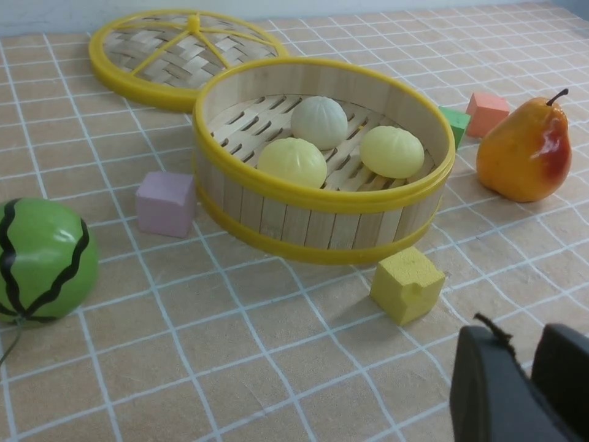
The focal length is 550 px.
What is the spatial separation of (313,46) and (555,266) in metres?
0.45

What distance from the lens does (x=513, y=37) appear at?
2.999 feet

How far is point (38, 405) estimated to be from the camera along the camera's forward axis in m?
0.31

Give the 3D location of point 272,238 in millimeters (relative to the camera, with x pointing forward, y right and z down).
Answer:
(424, -17, 13)

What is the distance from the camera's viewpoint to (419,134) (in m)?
0.52

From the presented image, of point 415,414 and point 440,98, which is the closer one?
point 415,414

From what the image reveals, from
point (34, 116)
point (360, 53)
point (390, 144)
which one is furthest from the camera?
point (360, 53)

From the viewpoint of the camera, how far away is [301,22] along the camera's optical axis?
82.6 centimetres

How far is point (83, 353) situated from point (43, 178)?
0.19 metres

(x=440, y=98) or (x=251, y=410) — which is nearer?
(x=251, y=410)

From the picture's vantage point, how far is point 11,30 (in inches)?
26.38

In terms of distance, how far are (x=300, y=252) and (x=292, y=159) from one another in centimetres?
7.2

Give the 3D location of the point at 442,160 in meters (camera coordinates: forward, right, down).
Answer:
(0.469, 0.125, -0.051)

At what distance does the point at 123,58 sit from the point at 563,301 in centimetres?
49.1

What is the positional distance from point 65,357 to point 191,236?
0.14 m

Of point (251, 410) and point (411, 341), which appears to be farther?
point (411, 341)

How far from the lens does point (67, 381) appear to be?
1.066 feet

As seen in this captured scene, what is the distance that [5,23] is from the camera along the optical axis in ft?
2.18

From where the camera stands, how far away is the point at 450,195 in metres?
0.52

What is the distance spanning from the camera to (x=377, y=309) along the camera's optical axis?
0.41 metres

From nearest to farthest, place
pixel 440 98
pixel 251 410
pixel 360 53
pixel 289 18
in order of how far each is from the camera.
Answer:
pixel 251 410, pixel 440 98, pixel 360 53, pixel 289 18

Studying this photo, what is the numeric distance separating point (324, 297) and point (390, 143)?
15.0cm

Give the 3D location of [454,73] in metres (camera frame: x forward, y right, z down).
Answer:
(0.762, 0.220, -0.202)
